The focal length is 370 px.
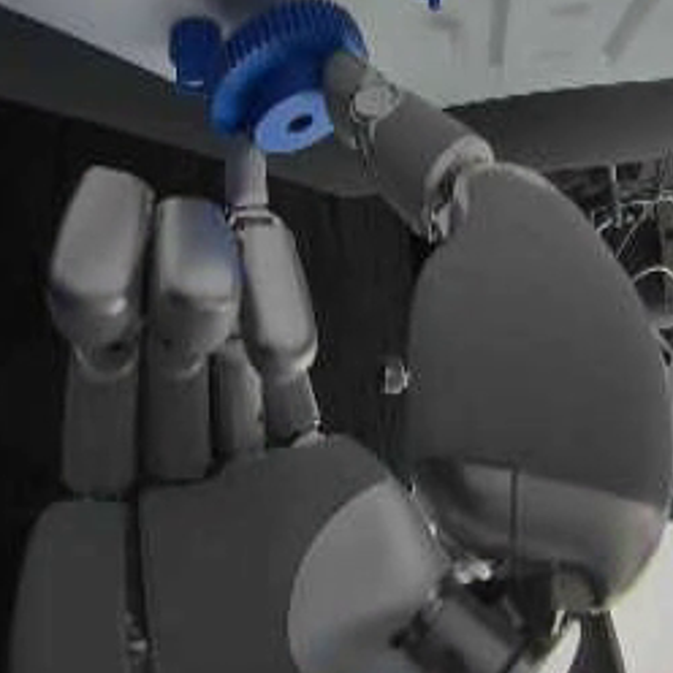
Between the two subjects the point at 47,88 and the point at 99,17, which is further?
the point at 47,88

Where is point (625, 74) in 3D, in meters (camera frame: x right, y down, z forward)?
(0.190, -0.121, 0.166)

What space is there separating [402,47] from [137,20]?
0.123 m

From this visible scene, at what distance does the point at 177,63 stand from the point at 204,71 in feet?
0.038

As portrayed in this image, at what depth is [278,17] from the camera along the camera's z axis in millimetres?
91

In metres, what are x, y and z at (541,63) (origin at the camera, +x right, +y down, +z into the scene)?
(0.116, -0.113, 0.159)

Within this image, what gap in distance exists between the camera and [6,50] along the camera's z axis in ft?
0.333

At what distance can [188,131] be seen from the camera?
25.8cm

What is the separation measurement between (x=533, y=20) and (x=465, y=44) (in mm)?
40

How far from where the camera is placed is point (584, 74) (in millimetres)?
171

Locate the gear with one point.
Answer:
(286, 77)

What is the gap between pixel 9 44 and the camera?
0.099m

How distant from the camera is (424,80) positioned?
189mm

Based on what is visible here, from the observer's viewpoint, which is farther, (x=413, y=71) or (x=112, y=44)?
(x=413, y=71)

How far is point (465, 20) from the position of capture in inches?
5.02

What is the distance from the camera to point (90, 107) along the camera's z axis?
18.0 centimetres

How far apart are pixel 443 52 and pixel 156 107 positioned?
0.182 metres
